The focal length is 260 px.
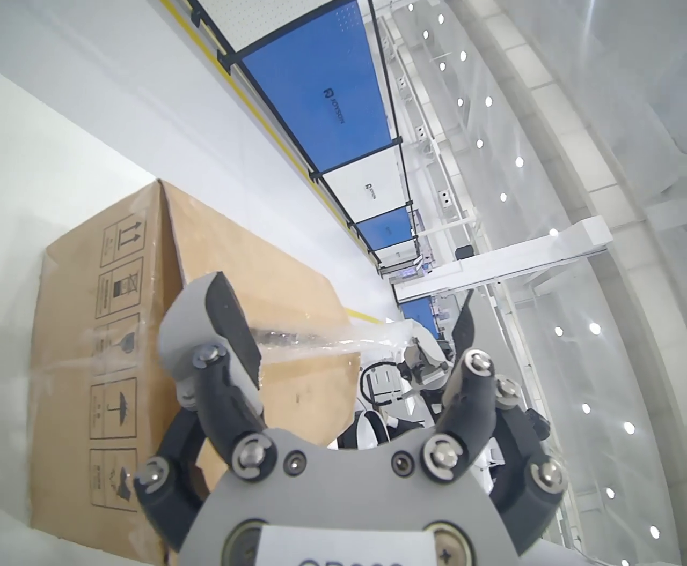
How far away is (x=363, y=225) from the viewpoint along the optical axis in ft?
15.503

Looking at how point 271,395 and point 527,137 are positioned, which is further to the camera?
point 527,137

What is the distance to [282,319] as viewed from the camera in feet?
0.815

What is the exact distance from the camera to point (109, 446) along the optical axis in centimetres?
13.6

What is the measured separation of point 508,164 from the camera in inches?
265.28

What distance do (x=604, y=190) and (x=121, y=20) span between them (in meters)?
7.647

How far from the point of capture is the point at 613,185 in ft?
16.399

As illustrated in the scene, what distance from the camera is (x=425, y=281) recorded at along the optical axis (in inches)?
296.35

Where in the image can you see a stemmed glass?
(126,343)

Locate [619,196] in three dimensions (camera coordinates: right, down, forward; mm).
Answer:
(5637, -1829, 4942)

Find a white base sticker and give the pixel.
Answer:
(350, 546)

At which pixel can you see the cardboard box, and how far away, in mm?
(301, 299), 317 mm

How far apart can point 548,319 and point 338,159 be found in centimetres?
745.1

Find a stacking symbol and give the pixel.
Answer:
(122, 284)

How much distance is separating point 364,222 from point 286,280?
14.786 ft

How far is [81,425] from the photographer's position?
147 millimetres

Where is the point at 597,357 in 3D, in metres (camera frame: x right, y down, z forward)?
(5.611, 1.701, 5.476)

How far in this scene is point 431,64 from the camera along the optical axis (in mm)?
7806

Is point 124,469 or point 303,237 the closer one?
point 124,469

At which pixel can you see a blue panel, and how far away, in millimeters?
(301, 81), 2124 millimeters

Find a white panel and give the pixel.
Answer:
[350,193]

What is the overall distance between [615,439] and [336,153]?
26.296ft

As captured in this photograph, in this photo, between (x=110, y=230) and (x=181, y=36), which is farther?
(x=181, y=36)
